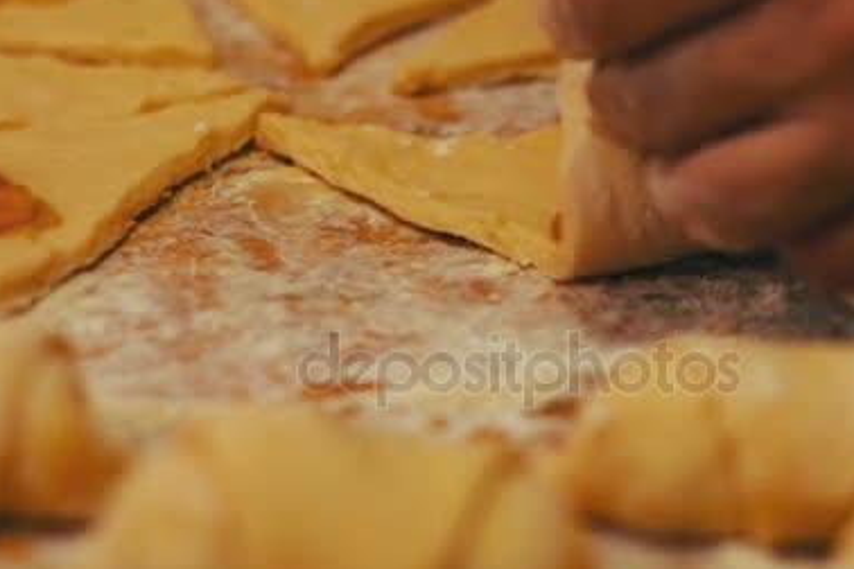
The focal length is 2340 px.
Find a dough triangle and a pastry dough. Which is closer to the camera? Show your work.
Dough triangle: at (502, 186), depth ~ 43.5 cm
Pastry dough: at (767, 432), depth ~ 32.7 cm
Depths: 32.7 < 43.5
Answer: pastry dough
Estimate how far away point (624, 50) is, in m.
0.371
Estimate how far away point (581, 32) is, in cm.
37.0
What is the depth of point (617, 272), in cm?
40.9
